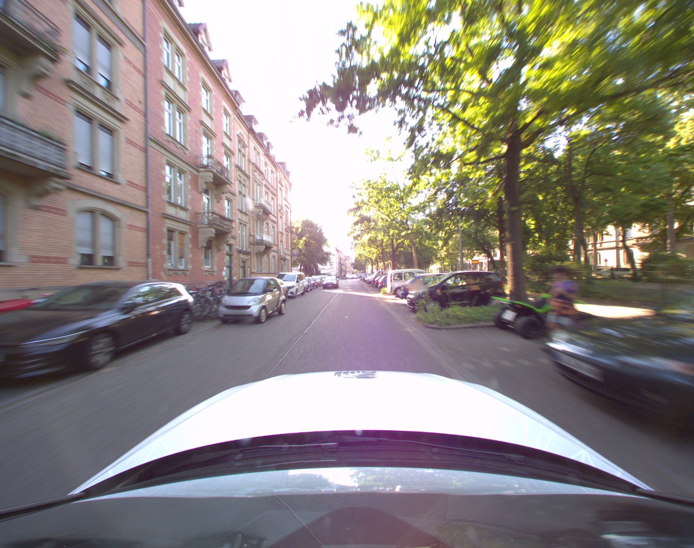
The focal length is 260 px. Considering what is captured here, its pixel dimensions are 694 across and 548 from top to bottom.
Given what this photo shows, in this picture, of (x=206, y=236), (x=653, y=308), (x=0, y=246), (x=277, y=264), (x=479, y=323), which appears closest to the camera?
(x=653, y=308)

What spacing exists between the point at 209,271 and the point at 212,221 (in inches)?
138

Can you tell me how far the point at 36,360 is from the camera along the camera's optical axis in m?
3.75

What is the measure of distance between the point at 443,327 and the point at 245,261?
2151 cm

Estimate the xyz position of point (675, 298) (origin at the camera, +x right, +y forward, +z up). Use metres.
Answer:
(4.19, 3.36, -0.33)

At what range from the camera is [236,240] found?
22.3 m

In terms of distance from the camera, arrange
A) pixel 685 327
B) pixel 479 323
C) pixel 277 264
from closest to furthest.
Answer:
pixel 685 327
pixel 479 323
pixel 277 264

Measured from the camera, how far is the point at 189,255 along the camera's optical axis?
1588 centimetres

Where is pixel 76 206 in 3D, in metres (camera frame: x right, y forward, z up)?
(-9.97, 9.41, 2.34)

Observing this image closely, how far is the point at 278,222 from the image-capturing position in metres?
34.6

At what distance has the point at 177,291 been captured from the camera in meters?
7.07

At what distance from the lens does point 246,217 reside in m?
24.6

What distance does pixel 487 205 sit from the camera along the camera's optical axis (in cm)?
1133

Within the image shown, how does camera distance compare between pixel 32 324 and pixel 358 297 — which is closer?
pixel 32 324

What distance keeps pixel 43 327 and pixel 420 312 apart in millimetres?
8335

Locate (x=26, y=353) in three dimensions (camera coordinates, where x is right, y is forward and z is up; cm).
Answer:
(-462, 369, -113)

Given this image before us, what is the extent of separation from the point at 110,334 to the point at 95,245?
8241 mm

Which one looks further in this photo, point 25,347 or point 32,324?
point 32,324

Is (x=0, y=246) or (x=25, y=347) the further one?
(x=0, y=246)

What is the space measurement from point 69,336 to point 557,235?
30656 millimetres

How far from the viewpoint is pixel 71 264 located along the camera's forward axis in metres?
9.20

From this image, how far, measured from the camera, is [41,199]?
830cm

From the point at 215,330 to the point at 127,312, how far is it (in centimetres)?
272
